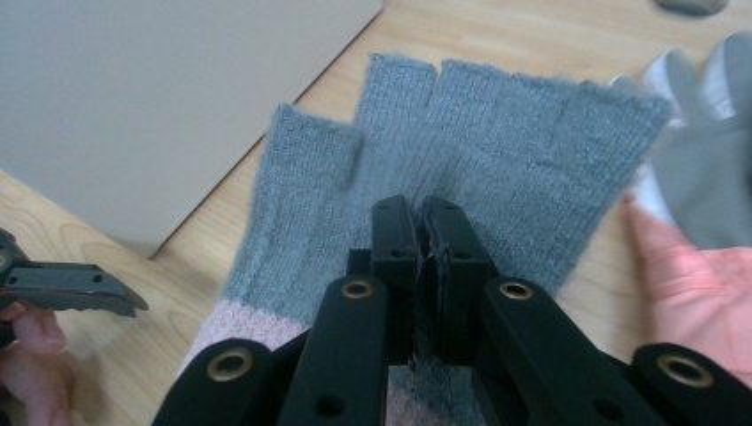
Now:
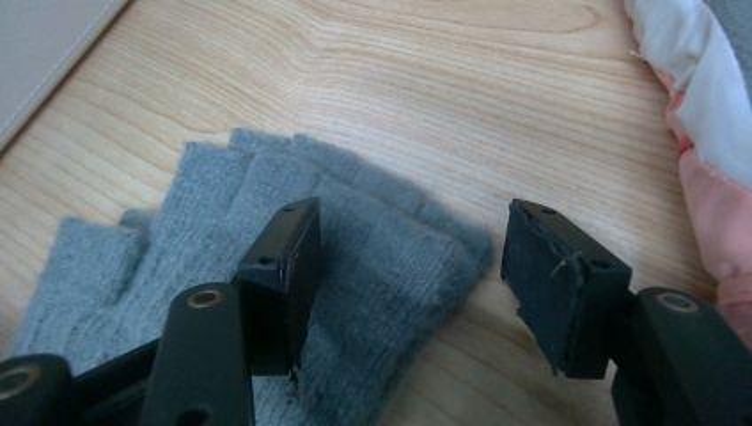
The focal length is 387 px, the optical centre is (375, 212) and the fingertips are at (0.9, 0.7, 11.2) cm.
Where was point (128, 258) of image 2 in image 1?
[352, 236]
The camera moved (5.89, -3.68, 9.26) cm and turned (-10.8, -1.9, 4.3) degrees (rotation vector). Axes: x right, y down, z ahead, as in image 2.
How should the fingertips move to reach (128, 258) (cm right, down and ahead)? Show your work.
Same point in image 1: (352, 236)
Lens distortion: small
With the camera's turn undone = (352, 236) rotated by (10.8, 1.9, -4.3) degrees = (364, 164)
Parallax in x = 364 - 128 = 236 px
Pixels from centre = 364 - 375 = -11 px
Depth = (focal length * move right - pixels from centre * move ahead) / parallax = (387 * 5.89 - (-11) * 9.26) / 236 = (2279.43 - (-101.86)) / 236 = 2381.29 / 236 = 10.1 cm
Right of the camera = (x - centre x) * depth / focal length = (128 - 375) * 10.1 / 387 = -6.4 cm
Down from the camera = (y - centre y) * depth / focal length = (258 - 212) * 10.1 / 387 = 1.2 cm
Offset = (right, down, depth) - fingertips = (-6.4, 1.2, 10.1) - (0.9, 0.7, 11.2) = (-7.3, 0.5, -1.1) cm
Would closing now pinch that exact spot? no
